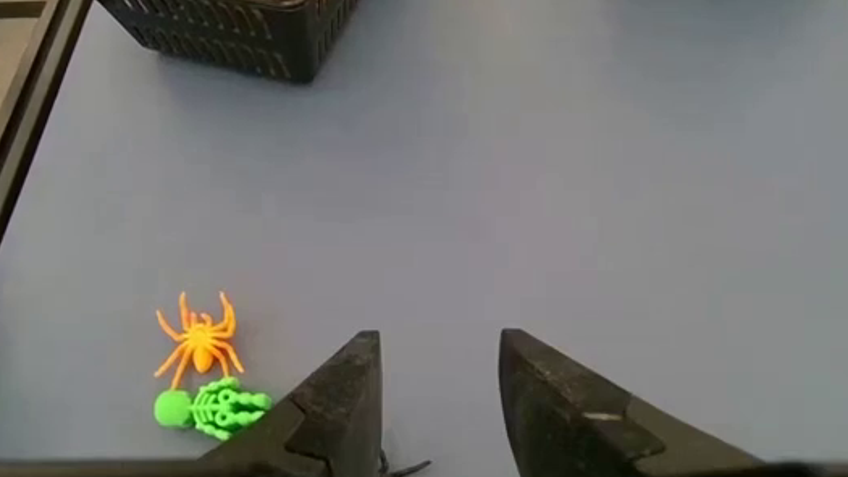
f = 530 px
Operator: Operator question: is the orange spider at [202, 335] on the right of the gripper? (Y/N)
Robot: N
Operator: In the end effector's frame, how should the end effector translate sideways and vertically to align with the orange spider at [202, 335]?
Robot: 72mm to the left; 25mm down
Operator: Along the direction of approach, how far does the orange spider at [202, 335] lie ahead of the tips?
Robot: ~60mm
